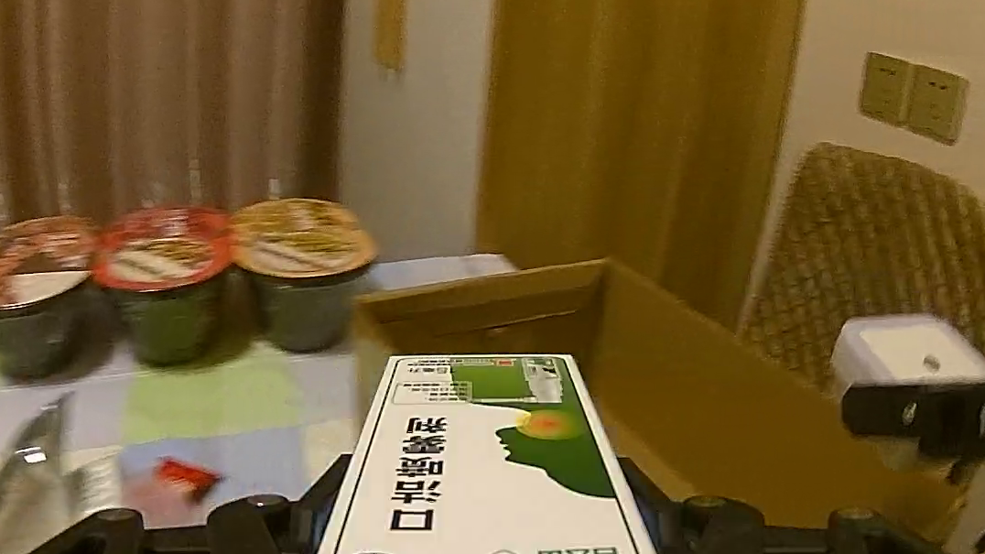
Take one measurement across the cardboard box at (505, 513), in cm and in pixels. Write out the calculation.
Actual span ≈ 4.6 cm
Edge pixels: (332, 512), (639, 515)
Span in the image = √((639 − 332)² + (515 − 512)²) = 307 px
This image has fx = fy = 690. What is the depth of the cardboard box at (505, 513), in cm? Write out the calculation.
Depth = focal length × actual span ÷ span in the image = 690 × 4.6 ÷ 307 = 10.3 cm
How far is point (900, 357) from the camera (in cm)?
22.4
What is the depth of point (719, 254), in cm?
102.7
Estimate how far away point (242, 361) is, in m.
0.583
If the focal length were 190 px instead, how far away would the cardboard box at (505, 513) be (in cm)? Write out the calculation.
Depth = focal length × actual span ÷ span in the image = 190 × 4.6 ÷ 307 = 2.8 cm
